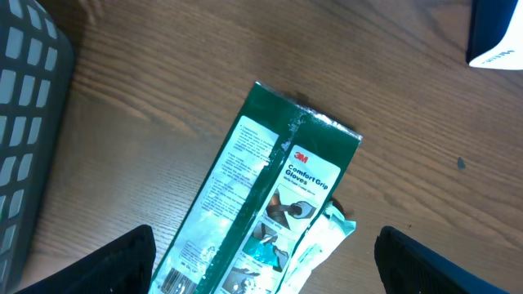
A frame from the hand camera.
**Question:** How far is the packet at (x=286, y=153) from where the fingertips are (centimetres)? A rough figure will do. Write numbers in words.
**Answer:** twenty-one centimetres

